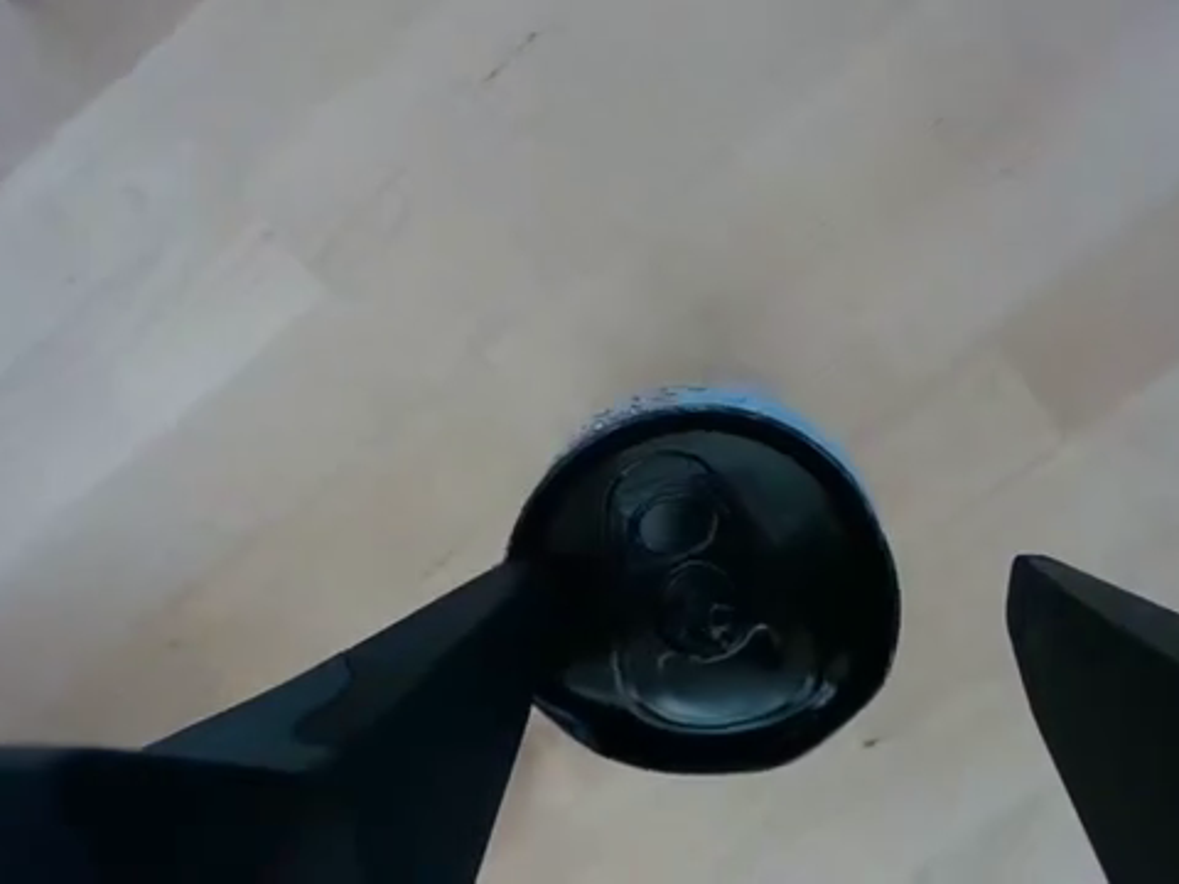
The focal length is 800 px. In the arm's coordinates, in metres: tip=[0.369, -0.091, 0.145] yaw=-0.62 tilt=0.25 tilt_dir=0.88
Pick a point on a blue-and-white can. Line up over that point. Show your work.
Blue-and-white can: pixel (701, 578)
Spot straight below the gripper: (767, 585)
Offset right in the picture ≈ -0.009 m
Offset up in the picture ≈ 0.001 m
Picture right, in the arm's axes = (cos(yaw), sin(yaw)) = (cos(-0.62), sin(-0.62)) = (0.814, -0.581)
Picture up, in the arm's axes = (-sin(yaw), cos(yaw)) = (0.581, 0.814)
Move = offset right × picture right + offset up × picture up = -0.009 × (0.814, -0.581) + 0.001 × (0.581, 0.814) = (-0.007, 0.006) m
Target = tip + move = (0.369, -0.091) + (-0.007, 0.006) = (0.362, -0.085) m
Length of the move = √((-0.007)² + 0.006²) = 0.009 m
Lined up before moving (within 0.02 m)? 0.009 < 0.02, so yes
